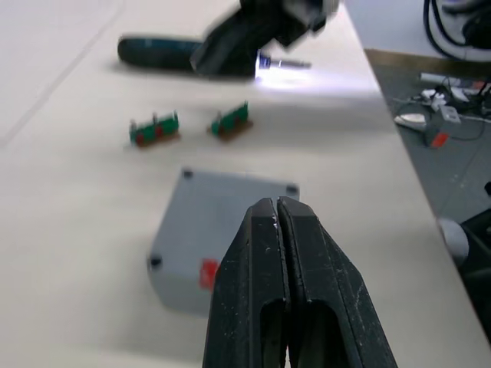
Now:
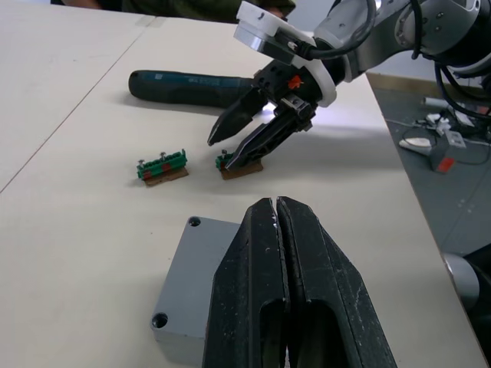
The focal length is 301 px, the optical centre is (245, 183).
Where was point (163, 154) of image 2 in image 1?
[154, 114]
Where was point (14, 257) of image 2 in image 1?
[8, 216]
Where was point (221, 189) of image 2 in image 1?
[214, 151]
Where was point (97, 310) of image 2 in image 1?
[92, 264]
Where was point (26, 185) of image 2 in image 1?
[16, 149]
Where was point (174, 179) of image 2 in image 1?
[167, 141]
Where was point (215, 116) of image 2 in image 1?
[207, 80]
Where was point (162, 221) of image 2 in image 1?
[155, 181]
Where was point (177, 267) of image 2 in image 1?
[170, 215]
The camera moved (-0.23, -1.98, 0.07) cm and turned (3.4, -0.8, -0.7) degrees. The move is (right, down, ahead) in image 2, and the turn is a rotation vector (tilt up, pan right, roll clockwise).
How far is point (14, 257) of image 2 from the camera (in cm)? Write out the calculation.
Same point in image 1: (8, 216)
Lens distortion: too large to triangulate
Depth ≈ 22.7 cm
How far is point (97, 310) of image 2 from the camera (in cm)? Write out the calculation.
Same point in image 1: (92, 264)
Lens distortion: small
Without the rotation = (92, 264) rotated by (-3.4, 0.8, 0.7) degrees = (94, 281)
Shift in y = 281 - 310 = -29 px
Pixels from centre = 281 - 183 = 98 px
Depth = (focal length * move down - pixels from centre * move ahead) / shift = (301 * (-1.98) - 98 * 0.07) / (-29) = (-595.98 - 6.86) / (-29) = -602.84 / (-29) = 20.8 cm
